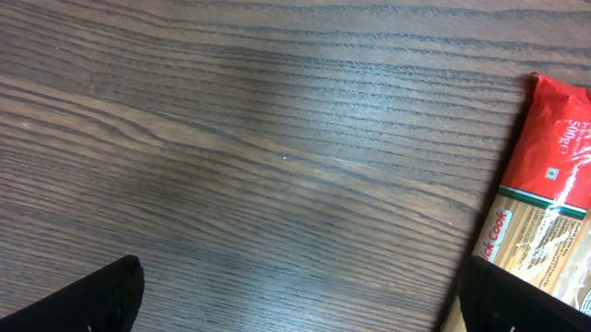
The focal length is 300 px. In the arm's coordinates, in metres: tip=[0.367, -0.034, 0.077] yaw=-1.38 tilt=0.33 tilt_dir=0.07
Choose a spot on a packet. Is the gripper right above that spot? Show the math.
Packet: at (534, 240)
Spot straight below the gripper: (289, 204)
Offset right in the image ~ 0.137 m
Offset up in the image ~ -0.014 m
Image right, in the arm's axes = (cos(yaw), sin(yaw)) = (cos(-1.38), sin(-1.38)) = (0.190, -0.982)
Image up, in the arm's axes = (-sin(yaw), cos(yaw)) = (0.982, 0.190)
Move = offset right * image right + offset up * image up = 0.137 * (0.190, -0.982) + (-0.014) * (0.982, 0.190) = (0.012, -0.137) m
Target = tip + move = (0.367, -0.034) + (0.012, -0.137) = (0.379, -0.171) m
Length of the move = sqrt(0.012**2 + (-0.137)**2) = 0.138 m
Lined up (within 0.02 m)? 0.138 >= 0.02, so no
